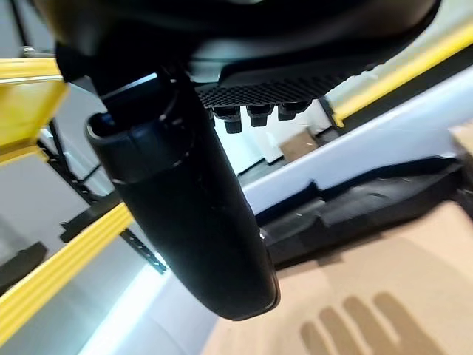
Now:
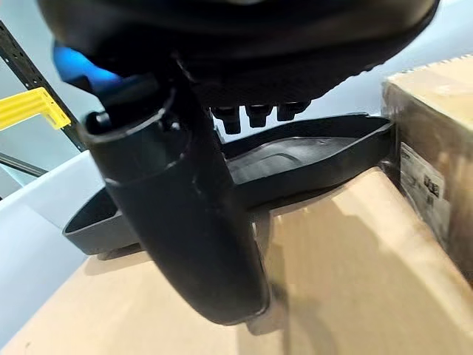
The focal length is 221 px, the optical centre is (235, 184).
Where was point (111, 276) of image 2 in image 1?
hidden
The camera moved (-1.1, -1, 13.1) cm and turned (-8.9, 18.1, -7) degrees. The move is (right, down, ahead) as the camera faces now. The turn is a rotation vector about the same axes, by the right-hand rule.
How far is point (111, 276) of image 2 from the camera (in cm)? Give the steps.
In image 1: hidden, so can't triangulate
Estimated depth ≈ 19.3 cm
